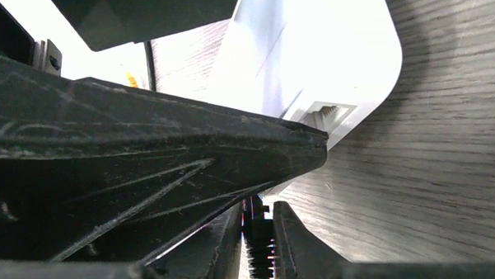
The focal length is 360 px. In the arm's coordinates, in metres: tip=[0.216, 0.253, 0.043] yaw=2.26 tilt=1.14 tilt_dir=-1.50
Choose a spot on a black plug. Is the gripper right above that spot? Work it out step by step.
Black plug: pixel (257, 239)
Where the gripper would land: (316, 194)
Error right in the picture ≈ 0.021 m (as if seen from straight overhead; perspective puts the point's pixel left of the landing spot)
Error up in the picture ≈ -0.001 m
Picture right, in the arm's axes = (cos(yaw), sin(yaw)) = (cos(2.26), sin(2.26)) = (-0.636, 0.772)
Picture up, in the arm's axes = (-sin(yaw), cos(yaw)) = (-0.772, -0.636)
Move = error right × picture right + error up × picture up = 0.021 × (-0.636, 0.772) + (-0.001) × (-0.772, -0.636) = (-0.013, 0.017) m
Target = tip + move = (0.216, 0.253) + (-0.013, 0.017) = (0.203, 0.270) m
Distance to move = √((-0.013)² + 0.017²) = 0.021 m
Lined up (within 0.02 m)? 0.021 ≥ 0.02, so no
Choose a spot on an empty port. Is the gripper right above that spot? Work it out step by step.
Empty port: pixel (329, 115)
Where the gripper would land: (316, 194)
Error right in the picture ≈ 0.042 m
Error up in the picture ≈ 0.046 m
Picture right, in the arm's axes = (cos(yaw), sin(yaw)) = (cos(2.26), sin(2.26)) = (-0.636, 0.772)
Picture up, in the arm's axes = (-sin(yaw), cos(yaw)) = (-0.772, -0.636)
Move = error right × picture right + error up × picture up = 0.042 × (-0.636, 0.772) + 0.046 × (-0.772, -0.636) = (-0.062, 0.003) m
Target = tip + move = (0.216, 0.253) + (-0.062, 0.003) = (0.154, 0.256) m
Distance to move = √((-0.062)² + 0.003²) = 0.062 m
Lined up (within 0.02 m)? 0.062 ≥ 0.02, so no
